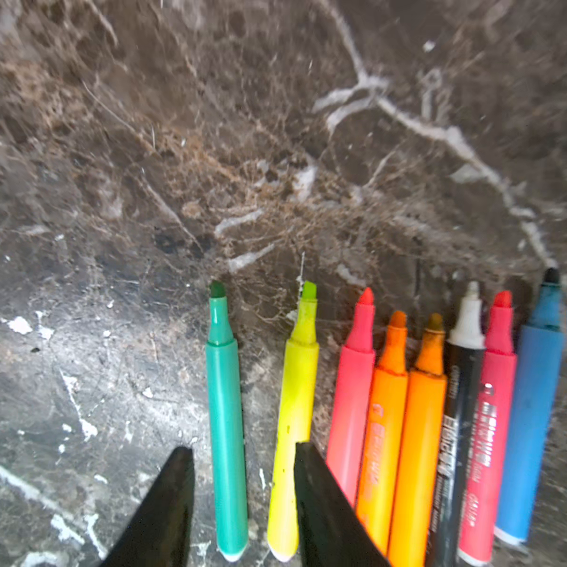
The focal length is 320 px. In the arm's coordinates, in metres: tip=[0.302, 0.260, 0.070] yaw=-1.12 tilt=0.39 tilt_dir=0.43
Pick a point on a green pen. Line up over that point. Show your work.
Green pen: at (226, 417)
Where the gripper would land: (243, 391)
Offset right in the picture ≈ -0.007 m
Offset up in the picture ≈ -0.009 m
Picture right, in the arm's axes = (cos(yaw), sin(yaw)) = (cos(-1.12), sin(-1.12)) = (0.436, -0.900)
Picture up, in the arm's axes = (-sin(yaw), cos(yaw)) = (0.900, 0.436)
Move = offset right × picture right + offset up × picture up = -0.007 × (0.436, -0.900) + (-0.009) × (0.900, 0.436) = (-0.011, 0.002) m
Goal = tip + move = (0.302, 0.260) + (-0.011, 0.002) = (0.291, 0.262) m
Distance to move = √((-0.011)² + 0.002²) = 0.011 m
Already lined up (within 0.02 m)? 0.011 < 0.02, so yes
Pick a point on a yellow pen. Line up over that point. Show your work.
Yellow pen: at (295, 408)
Where the gripper would land: (243, 391)
Offset right in the picture ≈ 0.023 m
Offset up in the picture ≈ -0.006 m
Picture right, in the arm's axes = (cos(yaw), sin(yaw)) = (cos(-1.12), sin(-1.12)) = (0.436, -0.900)
Picture up, in the arm's axes = (-sin(yaw), cos(yaw)) = (0.900, 0.436)
Move = offset right × picture right + offset up × picture up = 0.023 × (0.436, -0.900) + (-0.006) × (0.900, 0.436) = (0.005, -0.023) m
Goal = tip + move = (0.302, 0.260) + (0.005, -0.023) = (0.307, 0.237) m
Distance to move = √(0.005² + (-0.023)²) = 0.024 m
Already lined up (within 0.02 m)? 0.024 ≥ 0.02, so no
